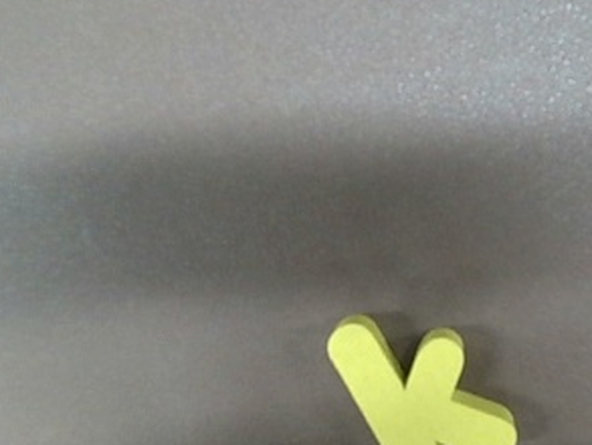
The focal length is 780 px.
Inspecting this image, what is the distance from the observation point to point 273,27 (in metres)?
0.14

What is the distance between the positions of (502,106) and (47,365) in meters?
0.09

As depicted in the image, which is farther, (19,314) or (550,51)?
(19,314)

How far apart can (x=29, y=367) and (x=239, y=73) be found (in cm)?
6.6

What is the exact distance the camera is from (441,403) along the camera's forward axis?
0.13 metres

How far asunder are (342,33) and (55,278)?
6.8 centimetres

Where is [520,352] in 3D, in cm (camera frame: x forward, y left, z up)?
(13.5, -4.0, -2.3)

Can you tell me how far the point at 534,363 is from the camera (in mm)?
134

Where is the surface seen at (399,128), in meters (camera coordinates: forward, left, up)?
(0.135, -0.018, 0.016)

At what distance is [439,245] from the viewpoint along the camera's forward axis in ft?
0.45

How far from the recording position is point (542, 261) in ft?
0.43

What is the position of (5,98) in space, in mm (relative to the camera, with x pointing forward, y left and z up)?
(148, 50, 22)

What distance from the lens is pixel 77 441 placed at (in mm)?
152

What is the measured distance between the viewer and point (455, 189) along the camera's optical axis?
13.4cm

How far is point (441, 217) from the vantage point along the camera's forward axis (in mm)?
135

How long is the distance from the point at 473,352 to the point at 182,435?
56 mm

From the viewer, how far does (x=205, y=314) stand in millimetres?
145

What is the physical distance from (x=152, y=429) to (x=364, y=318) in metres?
0.04

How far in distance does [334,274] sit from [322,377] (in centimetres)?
1.9
